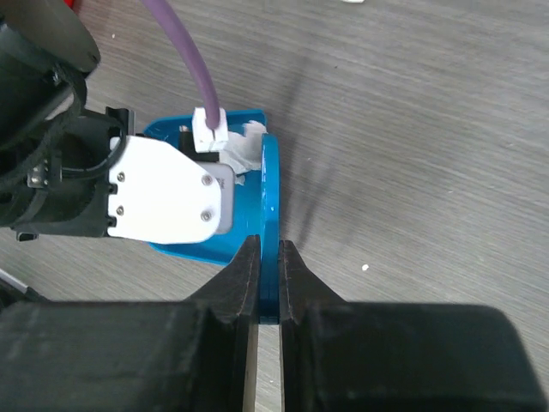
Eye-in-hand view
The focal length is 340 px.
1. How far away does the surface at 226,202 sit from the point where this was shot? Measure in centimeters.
19.2 centimeters
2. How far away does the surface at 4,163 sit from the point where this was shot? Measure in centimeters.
13.9 centimeters
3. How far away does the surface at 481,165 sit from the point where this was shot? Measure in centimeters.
23.2 centimeters
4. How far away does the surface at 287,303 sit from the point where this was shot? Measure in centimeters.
7.9 centimeters
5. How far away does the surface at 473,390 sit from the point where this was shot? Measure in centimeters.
3.0 centimeters
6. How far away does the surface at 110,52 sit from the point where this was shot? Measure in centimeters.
31.0 centimeters
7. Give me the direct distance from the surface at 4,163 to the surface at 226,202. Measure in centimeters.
10.1 centimeters
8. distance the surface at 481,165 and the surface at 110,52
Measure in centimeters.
32.8 centimeters
